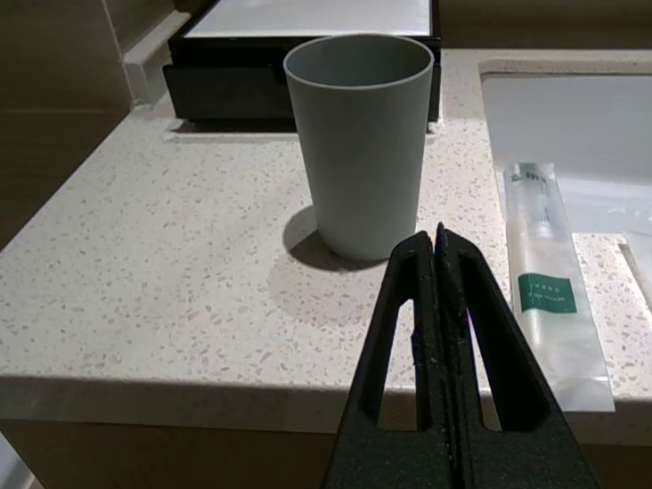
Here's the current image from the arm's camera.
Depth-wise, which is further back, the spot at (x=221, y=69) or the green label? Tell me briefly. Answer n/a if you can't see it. Farther: the spot at (x=221, y=69)
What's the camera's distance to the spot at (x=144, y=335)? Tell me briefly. Roughly 31 cm.
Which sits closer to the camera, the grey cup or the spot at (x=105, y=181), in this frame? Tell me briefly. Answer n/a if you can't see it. Should be the grey cup.
